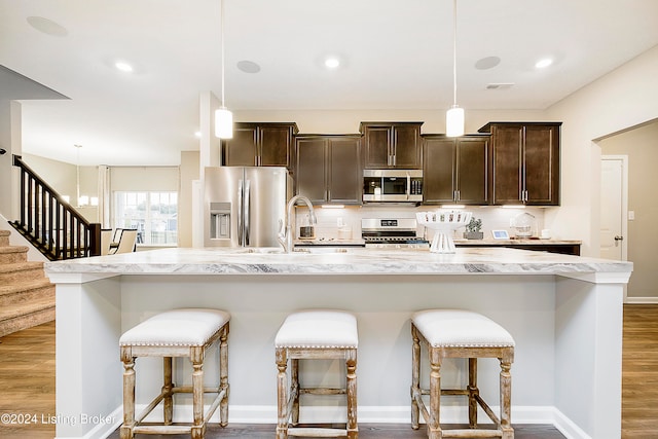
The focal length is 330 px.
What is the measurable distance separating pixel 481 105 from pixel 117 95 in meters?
4.76

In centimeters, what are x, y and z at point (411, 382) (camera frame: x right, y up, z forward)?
(46, -91, 184)

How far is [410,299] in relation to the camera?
1827 mm

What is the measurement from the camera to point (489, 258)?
163cm

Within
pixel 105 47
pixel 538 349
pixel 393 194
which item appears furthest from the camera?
pixel 393 194

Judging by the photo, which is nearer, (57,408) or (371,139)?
(57,408)

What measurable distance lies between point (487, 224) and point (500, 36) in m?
2.54

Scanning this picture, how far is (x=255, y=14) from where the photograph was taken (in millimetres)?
2553

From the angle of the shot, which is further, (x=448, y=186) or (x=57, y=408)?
(x=448, y=186)

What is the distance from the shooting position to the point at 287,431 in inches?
57.1

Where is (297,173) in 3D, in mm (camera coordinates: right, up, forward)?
(-407, 601, 4301)

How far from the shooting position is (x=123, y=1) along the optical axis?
2.40 m

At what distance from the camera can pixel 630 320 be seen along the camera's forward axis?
12.4 ft

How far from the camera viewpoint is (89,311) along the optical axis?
159 cm

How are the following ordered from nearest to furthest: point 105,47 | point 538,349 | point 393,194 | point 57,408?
point 57,408, point 538,349, point 105,47, point 393,194

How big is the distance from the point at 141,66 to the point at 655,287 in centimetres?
701

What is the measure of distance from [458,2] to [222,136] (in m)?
1.95

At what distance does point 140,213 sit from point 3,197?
186 inches

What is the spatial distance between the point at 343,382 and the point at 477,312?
839mm

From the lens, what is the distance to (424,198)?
14.2ft

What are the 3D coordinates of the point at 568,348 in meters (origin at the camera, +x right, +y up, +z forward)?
(1.23, -0.66, 1.71)

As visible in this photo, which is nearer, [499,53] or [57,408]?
[57,408]

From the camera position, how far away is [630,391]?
222 cm
